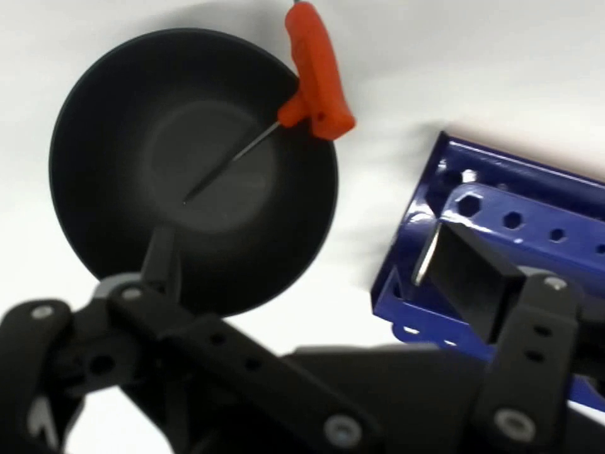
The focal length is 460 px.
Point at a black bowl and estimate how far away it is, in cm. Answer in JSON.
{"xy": [161, 145], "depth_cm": 35.7}
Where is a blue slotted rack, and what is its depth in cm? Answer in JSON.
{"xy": [571, 224], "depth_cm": 27.7}
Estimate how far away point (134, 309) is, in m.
0.102
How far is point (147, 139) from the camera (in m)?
0.354
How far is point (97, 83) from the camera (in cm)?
29.8
